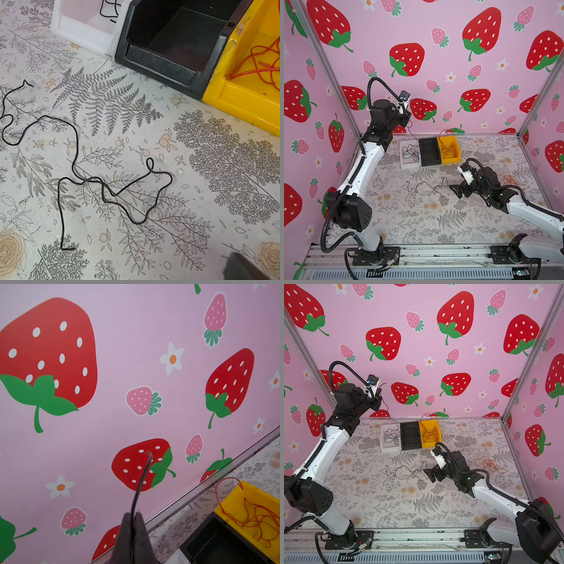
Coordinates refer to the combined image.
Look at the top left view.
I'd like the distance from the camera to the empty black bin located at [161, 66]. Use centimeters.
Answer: 29.8 cm
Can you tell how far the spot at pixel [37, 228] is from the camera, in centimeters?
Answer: 24.3 cm
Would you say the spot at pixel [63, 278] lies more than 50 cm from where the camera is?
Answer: no
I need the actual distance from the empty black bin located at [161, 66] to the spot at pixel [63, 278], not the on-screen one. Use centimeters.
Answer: 23.5 cm
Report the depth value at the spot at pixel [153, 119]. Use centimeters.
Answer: 30.7 cm
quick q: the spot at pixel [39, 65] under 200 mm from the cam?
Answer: no
